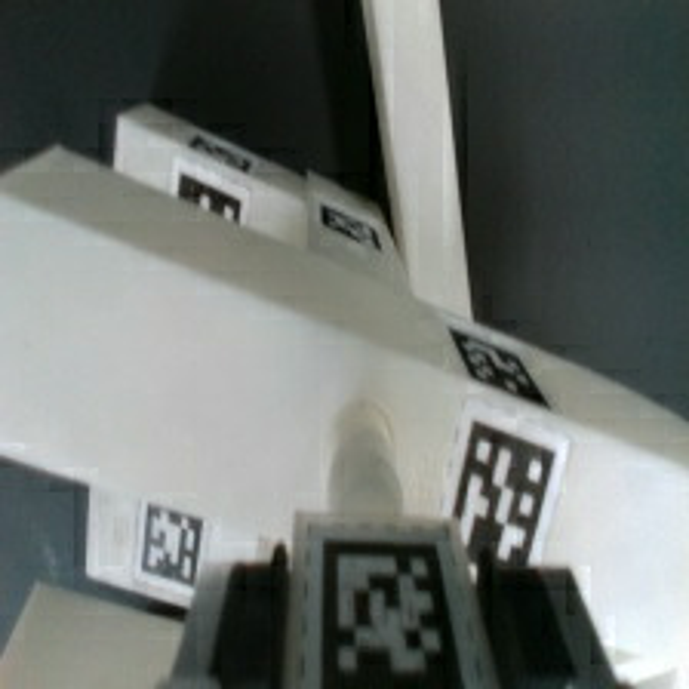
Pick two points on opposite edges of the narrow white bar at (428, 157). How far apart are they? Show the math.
True size ≈ 2.2 cm
Opposite edges: (386, 163), (453, 155)
Size in pixels = √((453 - 386)² + (163 - 155)²) = 67 px
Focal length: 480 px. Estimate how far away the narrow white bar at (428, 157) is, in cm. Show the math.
Depth = focal length × true size / size in pixels = 480 × 2.2 / 67 = 15.8 cm
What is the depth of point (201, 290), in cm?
9.2
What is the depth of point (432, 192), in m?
0.163
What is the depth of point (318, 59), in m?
0.180
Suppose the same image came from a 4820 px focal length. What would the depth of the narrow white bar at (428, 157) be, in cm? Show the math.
Depth = focal length × true size / size in pixels = 4820 × 2.2 / 67 = 158.3 cm
